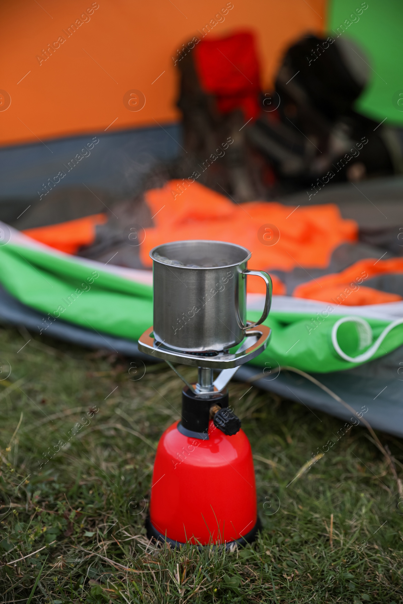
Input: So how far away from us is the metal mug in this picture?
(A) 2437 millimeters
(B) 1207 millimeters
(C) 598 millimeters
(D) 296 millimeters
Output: C
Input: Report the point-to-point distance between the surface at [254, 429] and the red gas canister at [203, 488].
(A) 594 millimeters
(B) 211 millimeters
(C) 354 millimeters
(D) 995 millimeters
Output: B
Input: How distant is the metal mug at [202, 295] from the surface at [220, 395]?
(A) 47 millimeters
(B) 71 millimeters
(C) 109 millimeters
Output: C
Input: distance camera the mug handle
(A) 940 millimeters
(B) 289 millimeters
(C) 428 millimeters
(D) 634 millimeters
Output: D
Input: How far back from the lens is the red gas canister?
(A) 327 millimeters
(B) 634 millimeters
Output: B
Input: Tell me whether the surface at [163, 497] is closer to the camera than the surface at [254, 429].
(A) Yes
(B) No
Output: A
